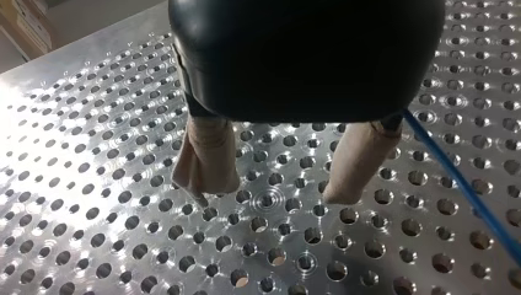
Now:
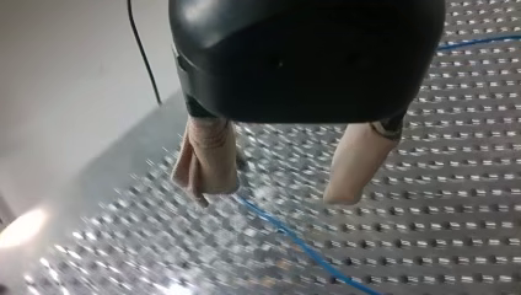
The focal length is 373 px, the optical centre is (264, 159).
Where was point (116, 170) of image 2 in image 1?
[137, 29]
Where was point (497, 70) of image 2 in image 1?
out of view
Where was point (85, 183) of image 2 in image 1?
[103, 38]
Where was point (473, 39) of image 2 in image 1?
out of view
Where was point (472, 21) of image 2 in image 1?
out of view
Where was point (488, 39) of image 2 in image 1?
out of view
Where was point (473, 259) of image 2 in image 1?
out of view
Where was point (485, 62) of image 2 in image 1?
out of view
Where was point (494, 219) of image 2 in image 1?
out of view
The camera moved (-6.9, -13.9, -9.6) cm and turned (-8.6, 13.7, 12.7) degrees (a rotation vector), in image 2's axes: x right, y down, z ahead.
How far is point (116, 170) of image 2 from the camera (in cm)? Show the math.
Same point in image 1: (137, 29)
Lens distortion: small
Corrected for the turn = (137, 29) rotated by (8.6, -13.7, -12.7) degrees = (-26, -11)
Disparity in y = -11 - 170 = -181 px
Pixels from centre = -11 - 159 = -170 px
Depth = (focal length · move down - pixels from centre · move ahead) / disparity = (373 · (-13.9) - (-170) · (-9.6)) / (-181) = (-5184.7 - 1632) / (-181) = -6816.7 / (-181) = 37.7 cm
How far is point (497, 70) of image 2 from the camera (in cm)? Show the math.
Same point in image 1: out of view, so can't triangulate
Depth by eye ≈ 37.5 cm
